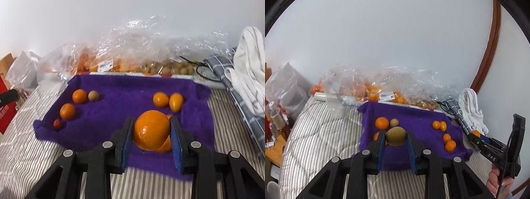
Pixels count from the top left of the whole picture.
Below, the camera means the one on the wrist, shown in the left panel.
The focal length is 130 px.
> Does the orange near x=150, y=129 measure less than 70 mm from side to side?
Yes
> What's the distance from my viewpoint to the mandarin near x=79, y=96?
~296 mm
